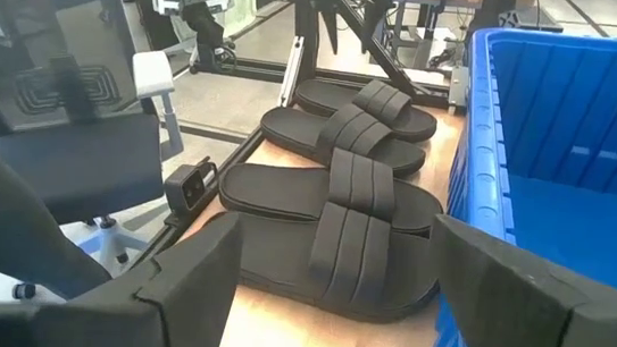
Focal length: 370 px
closer to viewer point (x=472, y=256) vs point (x=368, y=178) = point (x=472, y=256)
3D dist point (x=324, y=225) to point (x=444, y=76) = 59.0 cm
measured distance point (x=178, y=73) to point (x=368, y=178) = 317.2 cm
distance between point (x=472, y=256) and point (x=582, y=318) = 2.8 cm
additional distance point (x=178, y=73) beyond point (x=324, y=225) = 286.3 cm
distant one of point (x=444, y=76), point (x=582, y=318) = point (x=444, y=76)
estimated depth of point (x=199, y=327) = 7.6 cm
